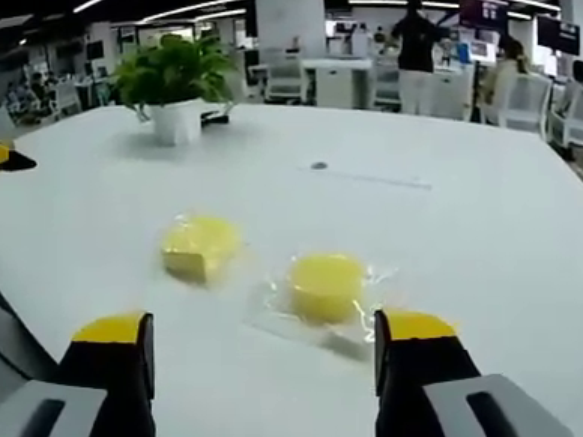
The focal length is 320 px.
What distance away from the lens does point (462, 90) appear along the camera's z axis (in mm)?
2733

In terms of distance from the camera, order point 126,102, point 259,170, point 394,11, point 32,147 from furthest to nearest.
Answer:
point 394,11
point 32,147
point 126,102
point 259,170

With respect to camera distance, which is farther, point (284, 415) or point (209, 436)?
point (284, 415)

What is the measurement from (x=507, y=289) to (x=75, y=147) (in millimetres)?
1287

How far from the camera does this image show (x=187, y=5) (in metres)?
4.865

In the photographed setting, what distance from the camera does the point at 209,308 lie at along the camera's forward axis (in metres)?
0.352

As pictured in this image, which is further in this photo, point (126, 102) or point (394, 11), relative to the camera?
point (394, 11)

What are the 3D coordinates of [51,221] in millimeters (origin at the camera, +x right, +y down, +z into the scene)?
(-481, 23, 511)

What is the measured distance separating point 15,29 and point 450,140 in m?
6.874

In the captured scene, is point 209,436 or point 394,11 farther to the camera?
point 394,11

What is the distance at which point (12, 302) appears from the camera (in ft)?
1.031

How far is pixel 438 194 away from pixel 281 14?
5.626 m

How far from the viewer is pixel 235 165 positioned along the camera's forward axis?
72.7cm

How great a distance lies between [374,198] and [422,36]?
258.6 centimetres

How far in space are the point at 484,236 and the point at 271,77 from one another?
11.319 ft

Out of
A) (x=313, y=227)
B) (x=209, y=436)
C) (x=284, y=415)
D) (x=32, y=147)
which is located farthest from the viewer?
(x=32, y=147)

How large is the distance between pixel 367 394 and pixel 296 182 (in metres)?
0.449

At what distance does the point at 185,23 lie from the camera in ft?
16.669

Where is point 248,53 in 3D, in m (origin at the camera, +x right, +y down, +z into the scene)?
(-0.724, -2.898, 5.012)

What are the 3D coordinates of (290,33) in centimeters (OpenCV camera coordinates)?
(3.9, -327.7, 498.3)

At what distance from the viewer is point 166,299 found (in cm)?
36.0

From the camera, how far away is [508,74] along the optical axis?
1.948m

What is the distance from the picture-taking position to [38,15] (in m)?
3.608
